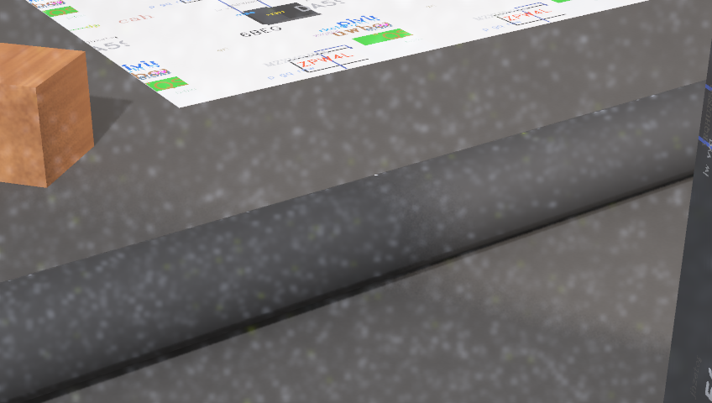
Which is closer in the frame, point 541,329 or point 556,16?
point 541,329

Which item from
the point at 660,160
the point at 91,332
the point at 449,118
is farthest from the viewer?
the point at 449,118

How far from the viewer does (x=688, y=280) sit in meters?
0.208

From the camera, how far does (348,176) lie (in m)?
0.368

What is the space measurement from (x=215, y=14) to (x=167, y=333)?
0.249 m

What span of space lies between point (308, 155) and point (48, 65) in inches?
3.10

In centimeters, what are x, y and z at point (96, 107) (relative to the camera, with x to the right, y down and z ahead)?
(-8.3, -3.0, 41.3)

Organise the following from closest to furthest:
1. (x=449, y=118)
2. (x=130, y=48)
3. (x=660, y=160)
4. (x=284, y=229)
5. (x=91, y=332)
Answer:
(x=91, y=332) → (x=284, y=229) → (x=660, y=160) → (x=449, y=118) → (x=130, y=48)

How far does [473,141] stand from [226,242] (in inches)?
5.13

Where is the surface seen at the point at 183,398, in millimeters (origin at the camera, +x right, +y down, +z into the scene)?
(-36, 41, 270)

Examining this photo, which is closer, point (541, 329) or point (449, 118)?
point (541, 329)

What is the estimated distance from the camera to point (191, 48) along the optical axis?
46.4 cm

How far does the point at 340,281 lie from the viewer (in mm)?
295

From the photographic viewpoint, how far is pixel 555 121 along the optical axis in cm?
40.5

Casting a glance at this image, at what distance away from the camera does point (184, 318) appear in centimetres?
27.2

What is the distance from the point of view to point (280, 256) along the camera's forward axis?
28.3cm

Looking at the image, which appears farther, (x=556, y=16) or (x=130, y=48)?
(x=556, y=16)

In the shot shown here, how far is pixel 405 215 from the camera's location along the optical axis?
0.987ft

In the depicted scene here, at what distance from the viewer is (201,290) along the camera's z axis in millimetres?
273

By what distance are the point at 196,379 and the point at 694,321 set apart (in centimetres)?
11.4

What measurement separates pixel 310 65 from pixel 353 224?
16.3 cm

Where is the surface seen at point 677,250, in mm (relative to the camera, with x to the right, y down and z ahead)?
(82, 13, 329)
